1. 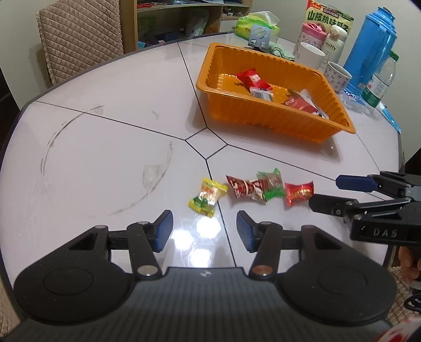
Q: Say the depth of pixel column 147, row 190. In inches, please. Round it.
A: 9
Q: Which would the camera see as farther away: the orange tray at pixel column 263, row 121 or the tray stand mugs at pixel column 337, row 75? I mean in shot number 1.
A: tray stand mugs
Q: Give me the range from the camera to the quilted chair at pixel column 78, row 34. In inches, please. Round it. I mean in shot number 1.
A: 25
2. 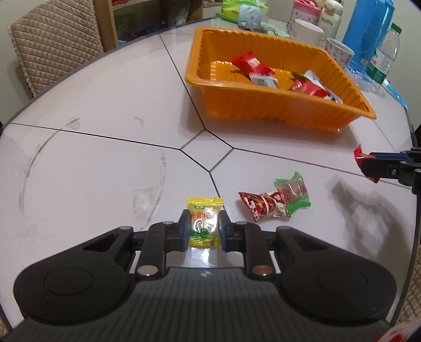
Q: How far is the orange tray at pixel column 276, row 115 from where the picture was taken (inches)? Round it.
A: 10
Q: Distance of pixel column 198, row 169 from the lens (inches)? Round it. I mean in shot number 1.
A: 10
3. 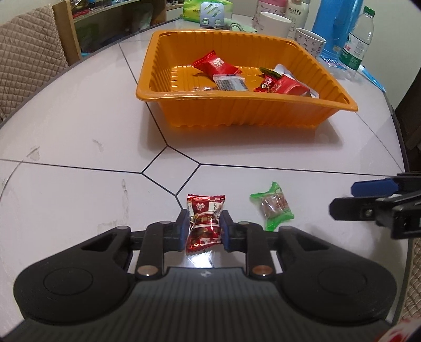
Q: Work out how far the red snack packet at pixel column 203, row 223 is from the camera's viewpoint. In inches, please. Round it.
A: 6
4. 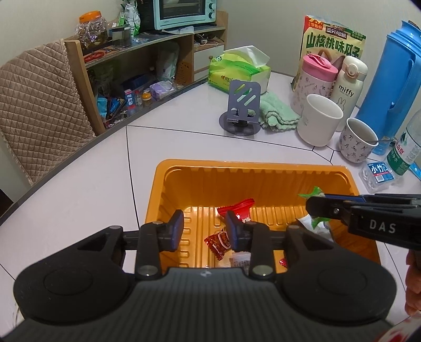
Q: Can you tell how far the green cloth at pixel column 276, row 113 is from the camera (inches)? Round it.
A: 15
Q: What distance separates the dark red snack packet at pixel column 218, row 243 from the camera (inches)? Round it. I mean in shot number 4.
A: 9
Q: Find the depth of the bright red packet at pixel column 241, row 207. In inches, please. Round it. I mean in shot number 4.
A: 9
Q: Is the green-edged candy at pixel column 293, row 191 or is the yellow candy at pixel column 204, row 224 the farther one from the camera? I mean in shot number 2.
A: green-edged candy
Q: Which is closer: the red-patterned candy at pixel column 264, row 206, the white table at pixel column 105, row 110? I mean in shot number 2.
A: red-patterned candy
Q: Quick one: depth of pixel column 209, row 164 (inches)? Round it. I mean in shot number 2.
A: 9
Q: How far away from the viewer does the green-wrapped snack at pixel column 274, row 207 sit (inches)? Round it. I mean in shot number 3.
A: 7
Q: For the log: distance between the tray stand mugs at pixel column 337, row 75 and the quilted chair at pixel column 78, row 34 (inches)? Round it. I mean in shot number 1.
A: 43
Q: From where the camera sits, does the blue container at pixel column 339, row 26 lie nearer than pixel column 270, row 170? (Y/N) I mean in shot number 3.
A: N
